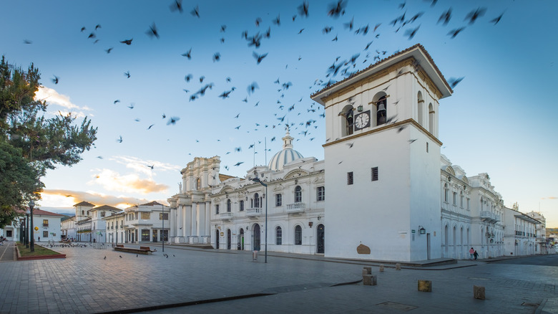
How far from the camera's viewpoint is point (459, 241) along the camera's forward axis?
108 feet

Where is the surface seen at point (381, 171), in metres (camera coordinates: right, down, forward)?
(7.03, 1.00, 24.17)

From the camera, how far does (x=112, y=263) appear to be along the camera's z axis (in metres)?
20.2

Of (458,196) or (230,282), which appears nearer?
(230,282)

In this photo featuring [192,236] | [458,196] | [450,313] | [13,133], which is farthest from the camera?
[192,236]

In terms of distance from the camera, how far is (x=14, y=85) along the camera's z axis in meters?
18.9

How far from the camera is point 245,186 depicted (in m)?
40.9

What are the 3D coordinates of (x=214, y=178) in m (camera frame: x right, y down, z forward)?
(-10.13, 3.45, 55.81)

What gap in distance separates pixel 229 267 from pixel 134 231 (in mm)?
61547

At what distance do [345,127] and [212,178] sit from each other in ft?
110

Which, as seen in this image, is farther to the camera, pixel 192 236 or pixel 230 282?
pixel 192 236

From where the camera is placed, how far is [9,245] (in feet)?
174

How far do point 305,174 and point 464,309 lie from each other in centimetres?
2484

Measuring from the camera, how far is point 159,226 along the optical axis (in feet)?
234

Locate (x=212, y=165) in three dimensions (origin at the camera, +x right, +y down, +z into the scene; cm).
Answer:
(-1060, 132, 5650)

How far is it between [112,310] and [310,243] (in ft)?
83.8

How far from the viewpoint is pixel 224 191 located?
4516cm

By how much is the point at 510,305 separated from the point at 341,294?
4.57 m

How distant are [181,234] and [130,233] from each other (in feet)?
67.4

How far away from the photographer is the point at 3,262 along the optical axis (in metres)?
19.9

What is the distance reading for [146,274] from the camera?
14.8 meters

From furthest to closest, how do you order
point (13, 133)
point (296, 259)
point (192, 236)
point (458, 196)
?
1. point (192, 236)
2. point (458, 196)
3. point (296, 259)
4. point (13, 133)

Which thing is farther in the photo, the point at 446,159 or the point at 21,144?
the point at 446,159
